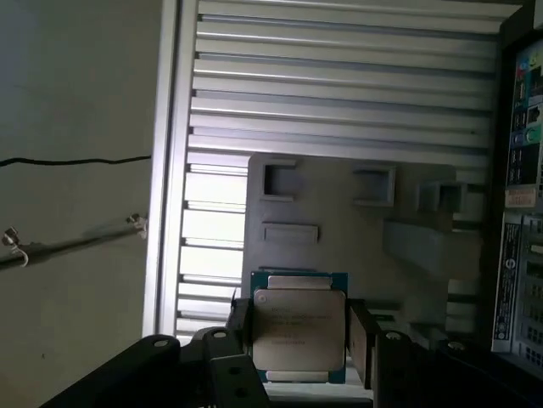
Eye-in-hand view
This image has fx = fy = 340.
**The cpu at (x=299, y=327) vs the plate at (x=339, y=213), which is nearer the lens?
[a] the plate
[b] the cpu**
b

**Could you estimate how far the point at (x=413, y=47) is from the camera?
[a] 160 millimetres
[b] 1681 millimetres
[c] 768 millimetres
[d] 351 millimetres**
d

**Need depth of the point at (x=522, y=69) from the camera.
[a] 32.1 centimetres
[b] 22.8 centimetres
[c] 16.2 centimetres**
a

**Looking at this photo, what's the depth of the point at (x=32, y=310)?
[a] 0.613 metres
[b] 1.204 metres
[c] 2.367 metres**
b

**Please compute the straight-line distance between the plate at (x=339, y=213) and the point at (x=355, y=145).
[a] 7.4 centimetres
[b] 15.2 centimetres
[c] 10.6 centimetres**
a

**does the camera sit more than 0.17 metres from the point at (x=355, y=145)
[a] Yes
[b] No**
a

